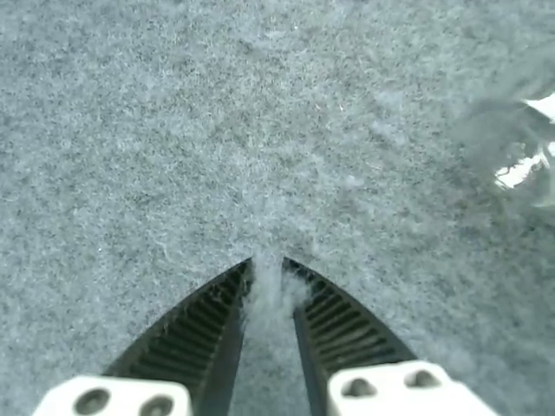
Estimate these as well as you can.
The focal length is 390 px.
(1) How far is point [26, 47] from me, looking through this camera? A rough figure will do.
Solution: 18 centimeters
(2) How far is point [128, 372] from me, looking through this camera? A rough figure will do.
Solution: 8 centimeters
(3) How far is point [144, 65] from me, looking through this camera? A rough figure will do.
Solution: 17 centimeters
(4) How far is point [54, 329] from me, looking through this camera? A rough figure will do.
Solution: 15 centimeters
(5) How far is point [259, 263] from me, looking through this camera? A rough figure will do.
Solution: 14 centimeters
